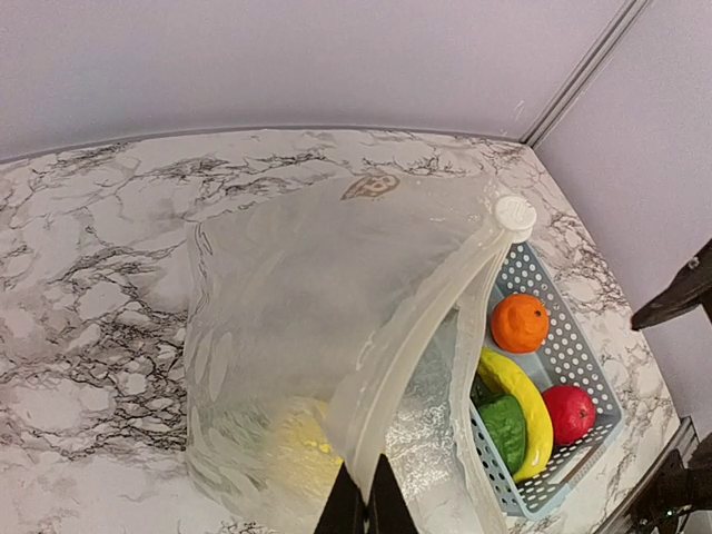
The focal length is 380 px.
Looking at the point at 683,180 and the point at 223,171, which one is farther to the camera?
the point at 683,180

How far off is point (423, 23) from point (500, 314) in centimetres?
43.4

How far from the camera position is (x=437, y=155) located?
631mm

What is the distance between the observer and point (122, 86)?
1.265 feet

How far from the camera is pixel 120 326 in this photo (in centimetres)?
32.0

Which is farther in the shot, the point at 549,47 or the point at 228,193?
the point at 549,47

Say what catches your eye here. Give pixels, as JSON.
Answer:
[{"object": "zipper strip", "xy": [421, 328]}, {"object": "white slider", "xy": [514, 215]}]

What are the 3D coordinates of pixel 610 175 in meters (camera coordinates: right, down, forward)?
(0.524, -0.211, 0.660)

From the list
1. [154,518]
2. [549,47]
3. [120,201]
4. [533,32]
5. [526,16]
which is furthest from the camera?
[549,47]

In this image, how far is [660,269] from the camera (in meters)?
0.586

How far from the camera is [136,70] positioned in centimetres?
37.8

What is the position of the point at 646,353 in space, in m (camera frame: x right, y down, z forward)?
(0.551, 0.152, 0.575)

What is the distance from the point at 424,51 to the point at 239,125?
31.4 cm

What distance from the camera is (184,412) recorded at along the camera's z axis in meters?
0.304

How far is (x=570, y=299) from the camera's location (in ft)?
1.834

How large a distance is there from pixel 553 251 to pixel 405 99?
0.373 meters

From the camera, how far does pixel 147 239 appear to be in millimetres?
376

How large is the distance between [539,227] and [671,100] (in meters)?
0.389
